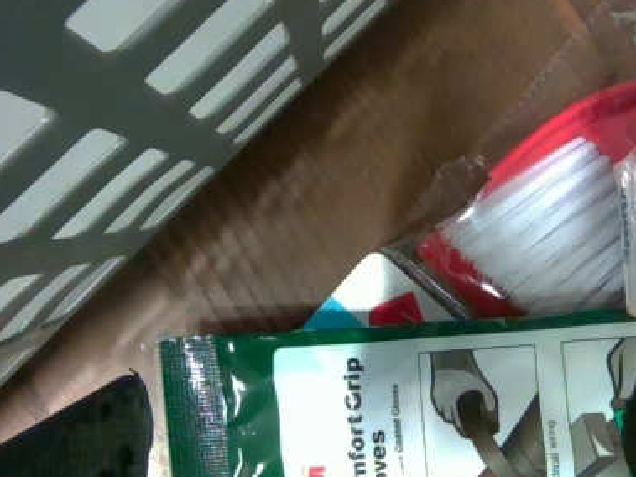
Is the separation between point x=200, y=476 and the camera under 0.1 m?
no
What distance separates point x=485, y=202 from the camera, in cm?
It's about 19.9 cm away.
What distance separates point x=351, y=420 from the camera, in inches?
7.4 in.
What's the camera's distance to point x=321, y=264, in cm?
Maybe 21.3 cm.
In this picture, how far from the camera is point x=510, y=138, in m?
I'd estimate 0.200 m.
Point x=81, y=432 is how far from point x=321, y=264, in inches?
It's about 5.5 in.
